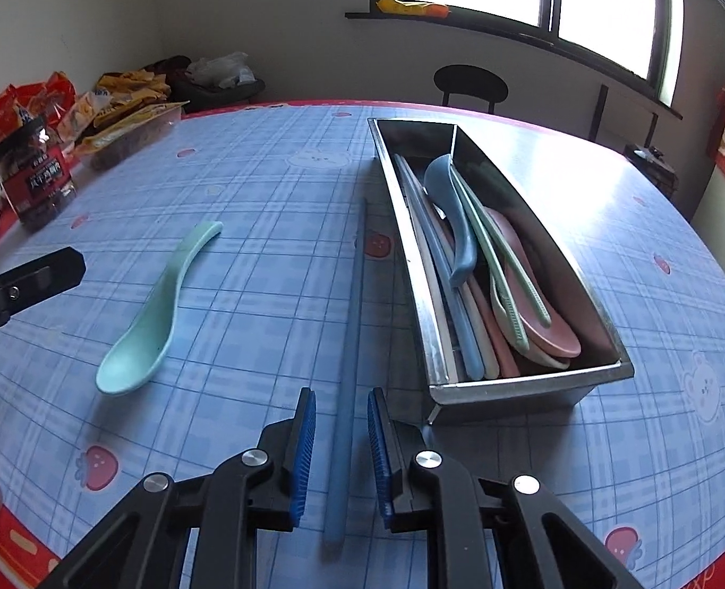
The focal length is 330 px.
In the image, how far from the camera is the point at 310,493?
0.11 m

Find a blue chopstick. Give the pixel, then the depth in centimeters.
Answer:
(350, 332), 16.5 centimeters

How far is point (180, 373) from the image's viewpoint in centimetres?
14.3

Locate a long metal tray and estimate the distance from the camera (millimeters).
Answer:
[602, 374], 102 millimeters

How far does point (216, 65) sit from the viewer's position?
800 millimetres

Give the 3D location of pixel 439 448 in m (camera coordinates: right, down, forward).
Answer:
(0.033, 0.064, 0.124)

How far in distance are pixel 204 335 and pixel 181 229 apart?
0.12m

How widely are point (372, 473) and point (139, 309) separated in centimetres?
16.7

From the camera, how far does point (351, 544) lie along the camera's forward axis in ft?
0.31

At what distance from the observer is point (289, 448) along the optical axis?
80 mm

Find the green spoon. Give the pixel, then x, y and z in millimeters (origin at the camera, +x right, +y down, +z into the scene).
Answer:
[151, 321], at (-114, 13, 149)

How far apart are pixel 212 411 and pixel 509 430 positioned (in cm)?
13.6

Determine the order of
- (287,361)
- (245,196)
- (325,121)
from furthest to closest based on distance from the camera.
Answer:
(325,121) → (245,196) → (287,361)

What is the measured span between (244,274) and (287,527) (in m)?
0.16

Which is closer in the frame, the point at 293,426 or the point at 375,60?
the point at 293,426

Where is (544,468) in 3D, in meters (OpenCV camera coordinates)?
(0.083, 0.076, 0.114)

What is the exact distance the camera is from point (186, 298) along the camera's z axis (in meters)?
0.18

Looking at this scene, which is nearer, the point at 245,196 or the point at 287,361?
the point at 287,361

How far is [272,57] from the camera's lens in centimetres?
96.1

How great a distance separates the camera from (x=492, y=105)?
2.922ft
